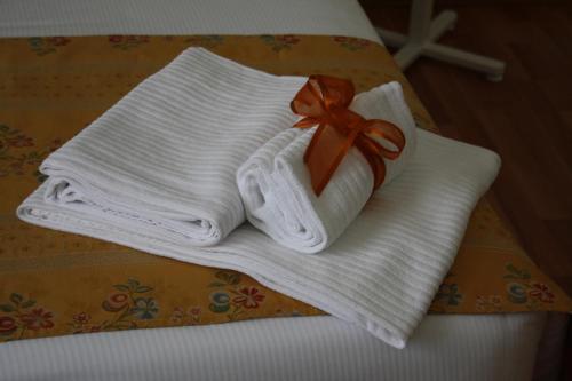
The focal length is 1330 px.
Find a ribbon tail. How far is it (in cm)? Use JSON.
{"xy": [326, 155], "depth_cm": 157.4}
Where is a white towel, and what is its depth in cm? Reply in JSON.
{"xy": [330, 279], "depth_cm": 150.7}
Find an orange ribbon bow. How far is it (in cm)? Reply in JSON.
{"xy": [341, 131], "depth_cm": 160.7}
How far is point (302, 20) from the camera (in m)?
2.153
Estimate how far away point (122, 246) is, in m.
1.582
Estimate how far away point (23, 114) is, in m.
1.834
